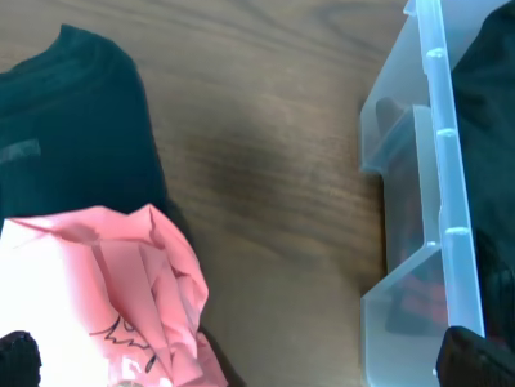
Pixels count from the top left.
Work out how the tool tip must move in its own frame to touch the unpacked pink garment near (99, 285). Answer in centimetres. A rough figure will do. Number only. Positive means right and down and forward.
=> (-7, 6, 10)
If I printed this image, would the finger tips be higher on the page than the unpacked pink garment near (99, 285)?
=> no
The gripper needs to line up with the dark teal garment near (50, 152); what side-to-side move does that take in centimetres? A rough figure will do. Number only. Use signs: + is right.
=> -12
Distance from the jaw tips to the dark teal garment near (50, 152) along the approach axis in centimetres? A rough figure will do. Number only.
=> 19
